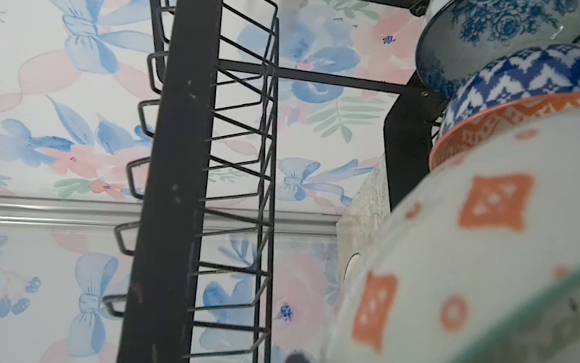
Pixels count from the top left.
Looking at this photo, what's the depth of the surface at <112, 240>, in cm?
About 82.5 cm
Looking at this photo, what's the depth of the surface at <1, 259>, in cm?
About 78.2 cm
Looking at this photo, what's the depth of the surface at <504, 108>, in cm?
About 19.6 cm
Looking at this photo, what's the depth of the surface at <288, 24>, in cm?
About 46.6 cm
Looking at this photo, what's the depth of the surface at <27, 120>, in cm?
About 62.4 cm
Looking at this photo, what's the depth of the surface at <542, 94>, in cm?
About 18.5 cm
